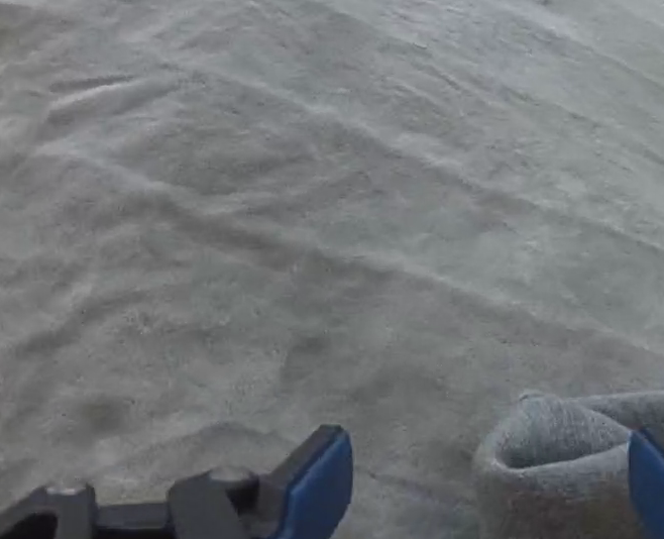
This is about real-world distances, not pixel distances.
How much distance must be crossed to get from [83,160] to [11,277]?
46 mm

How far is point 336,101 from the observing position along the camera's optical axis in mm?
275

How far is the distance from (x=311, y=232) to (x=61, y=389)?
0.306 ft

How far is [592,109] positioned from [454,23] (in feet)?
0.248

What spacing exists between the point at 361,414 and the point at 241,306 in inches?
1.82

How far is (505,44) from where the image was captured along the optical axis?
0.333 metres

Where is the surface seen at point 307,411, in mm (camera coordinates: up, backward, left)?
(-39, -207, 7)

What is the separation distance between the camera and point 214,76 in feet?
0.855

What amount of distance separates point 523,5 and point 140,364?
0.268m

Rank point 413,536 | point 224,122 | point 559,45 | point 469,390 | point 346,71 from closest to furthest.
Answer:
point 413,536 < point 469,390 < point 224,122 < point 346,71 < point 559,45

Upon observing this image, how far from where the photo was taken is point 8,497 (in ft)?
0.557

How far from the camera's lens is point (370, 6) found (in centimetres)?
31.4

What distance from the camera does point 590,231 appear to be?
0.923ft

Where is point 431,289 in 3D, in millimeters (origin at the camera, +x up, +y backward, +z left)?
(-6, -241, -32)

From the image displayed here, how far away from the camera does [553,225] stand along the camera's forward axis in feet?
0.910

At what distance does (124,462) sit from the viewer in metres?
0.184

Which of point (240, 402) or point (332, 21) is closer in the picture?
point (240, 402)

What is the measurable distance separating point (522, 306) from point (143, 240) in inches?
4.91

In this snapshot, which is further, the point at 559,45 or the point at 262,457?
the point at 559,45

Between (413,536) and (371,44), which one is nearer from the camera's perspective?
(413,536)

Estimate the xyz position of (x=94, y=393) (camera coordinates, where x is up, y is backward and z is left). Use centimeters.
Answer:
(-3.2, -19.1, 6.4)

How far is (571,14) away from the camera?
0.369 metres

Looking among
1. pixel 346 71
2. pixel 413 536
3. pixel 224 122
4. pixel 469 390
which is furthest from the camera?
pixel 346 71
